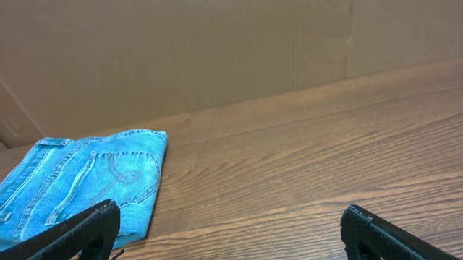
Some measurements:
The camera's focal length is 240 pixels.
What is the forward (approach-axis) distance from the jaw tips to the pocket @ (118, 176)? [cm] 22cm
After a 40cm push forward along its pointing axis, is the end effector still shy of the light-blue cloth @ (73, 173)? No
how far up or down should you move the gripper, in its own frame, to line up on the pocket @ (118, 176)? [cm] 15cm down
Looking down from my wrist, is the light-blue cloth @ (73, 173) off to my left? Yes
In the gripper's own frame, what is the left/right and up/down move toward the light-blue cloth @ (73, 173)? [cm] 25cm to the left, then 15cm down
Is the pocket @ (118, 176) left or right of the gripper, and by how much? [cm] 17cm to the left
